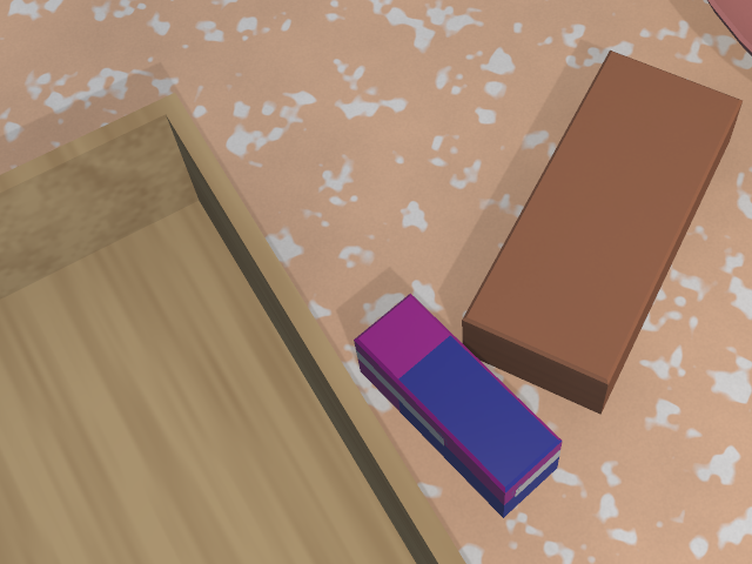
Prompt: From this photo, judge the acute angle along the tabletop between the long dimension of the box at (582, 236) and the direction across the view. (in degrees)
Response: 62

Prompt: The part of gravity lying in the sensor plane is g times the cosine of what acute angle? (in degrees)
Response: 62

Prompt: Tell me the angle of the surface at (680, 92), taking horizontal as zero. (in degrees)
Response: 0

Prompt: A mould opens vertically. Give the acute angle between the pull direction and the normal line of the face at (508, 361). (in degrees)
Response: 90

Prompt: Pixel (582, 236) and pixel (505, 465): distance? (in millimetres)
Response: 60

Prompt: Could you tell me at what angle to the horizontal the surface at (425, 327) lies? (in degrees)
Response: 0

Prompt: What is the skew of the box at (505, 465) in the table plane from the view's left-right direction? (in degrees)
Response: 49

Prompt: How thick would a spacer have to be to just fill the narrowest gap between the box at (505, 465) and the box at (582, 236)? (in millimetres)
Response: 4

